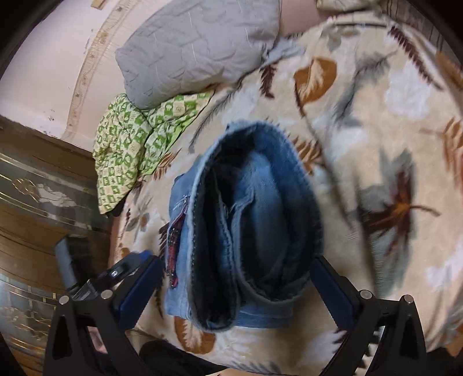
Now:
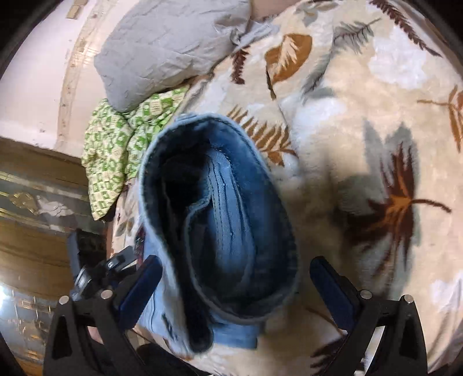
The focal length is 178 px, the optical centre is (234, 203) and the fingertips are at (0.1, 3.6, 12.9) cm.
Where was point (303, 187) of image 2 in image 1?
[332, 192]
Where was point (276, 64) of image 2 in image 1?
[306, 86]
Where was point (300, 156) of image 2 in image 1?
[334, 169]
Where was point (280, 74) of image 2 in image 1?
[310, 96]
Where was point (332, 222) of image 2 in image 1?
[354, 218]
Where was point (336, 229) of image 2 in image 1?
[357, 224]
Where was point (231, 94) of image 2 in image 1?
[261, 106]
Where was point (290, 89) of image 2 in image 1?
[318, 111]
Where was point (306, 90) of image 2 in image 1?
[337, 117]
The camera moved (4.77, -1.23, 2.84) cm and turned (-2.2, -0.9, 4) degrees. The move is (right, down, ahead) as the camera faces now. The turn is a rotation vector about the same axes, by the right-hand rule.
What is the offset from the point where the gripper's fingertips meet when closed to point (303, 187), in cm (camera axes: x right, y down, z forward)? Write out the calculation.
Same point in image 1: (332, 192)
Lens distortion: too large to triangulate
Estimated depth ≈ 15.1 cm
Right of the camera ≈ 6.2 cm
Down from the camera ≈ -1.4 cm
Offset = (right, down, depth) - fingertips = (6.2, -1.4, 15.1) - (0.1, 3.6, 12.9) = (6.1, -5.0, 2.2) cm
Would closing now pinch that exact spot? no
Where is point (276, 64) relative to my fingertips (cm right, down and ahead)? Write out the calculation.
Same point in image 1: (306, 86)
Lens distortion: too large to triangulate
Estimated depth ≈ 19.7 cm
Right of the camera ≈ 6.2 cm
Down from the camera ≈ -20.4 cm
Offset = (right, down, depth) - fingertips = (6.2, -20.4, 19.7) - (0.1, 3.6, 12.9) = (6.1, -24.0, 6.8) cm
Would closing now pinch that exact spot? no
